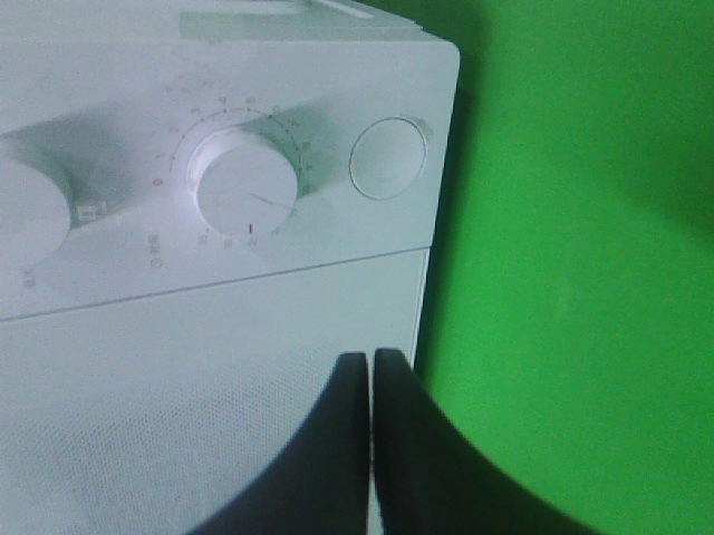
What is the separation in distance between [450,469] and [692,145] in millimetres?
132

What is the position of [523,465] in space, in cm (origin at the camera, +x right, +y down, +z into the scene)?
(7.1, 9.3, 23.9)

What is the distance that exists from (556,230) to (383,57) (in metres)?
0.09

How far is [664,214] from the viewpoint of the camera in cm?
16.9

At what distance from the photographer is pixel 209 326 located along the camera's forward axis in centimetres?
23.7

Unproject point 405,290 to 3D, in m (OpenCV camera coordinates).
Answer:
(0.024, 0.021, 0.273)

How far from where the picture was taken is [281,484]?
7.0cm

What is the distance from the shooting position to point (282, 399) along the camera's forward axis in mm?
276

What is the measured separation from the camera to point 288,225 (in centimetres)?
22.8

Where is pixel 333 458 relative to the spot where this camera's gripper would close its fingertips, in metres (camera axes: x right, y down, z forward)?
(-0.004, -0.002, -0.043)

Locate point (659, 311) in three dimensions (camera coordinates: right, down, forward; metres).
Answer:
(0.093, 0.020, 0.174)

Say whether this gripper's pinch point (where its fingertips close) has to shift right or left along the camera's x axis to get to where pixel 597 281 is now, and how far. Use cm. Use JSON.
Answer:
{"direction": "right", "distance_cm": 8.3}

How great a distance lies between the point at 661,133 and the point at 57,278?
0.675 feet

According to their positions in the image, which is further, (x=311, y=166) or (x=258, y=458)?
(x=258, y=458)

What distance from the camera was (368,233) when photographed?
24.7cm

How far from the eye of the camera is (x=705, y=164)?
0.16 metres

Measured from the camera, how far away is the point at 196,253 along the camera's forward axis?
0.716 ft

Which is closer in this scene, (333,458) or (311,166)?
(333,458)

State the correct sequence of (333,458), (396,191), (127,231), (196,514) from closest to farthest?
(333,458) < (127,231) < (396,191) < (196,514)

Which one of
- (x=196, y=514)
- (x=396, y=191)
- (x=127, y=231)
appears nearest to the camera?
(x=127, y=231)

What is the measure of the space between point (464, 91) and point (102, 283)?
0.17 m

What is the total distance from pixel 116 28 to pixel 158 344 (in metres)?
0.12

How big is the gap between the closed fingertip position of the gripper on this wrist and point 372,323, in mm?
155

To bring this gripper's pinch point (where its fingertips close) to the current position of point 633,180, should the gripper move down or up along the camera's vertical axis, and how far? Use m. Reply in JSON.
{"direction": "up", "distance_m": 0.052}

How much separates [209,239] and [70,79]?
7.2 centimetres

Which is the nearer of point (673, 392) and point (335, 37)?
point (673, 392)

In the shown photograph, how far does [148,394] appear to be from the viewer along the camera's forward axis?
24.2 centimetres
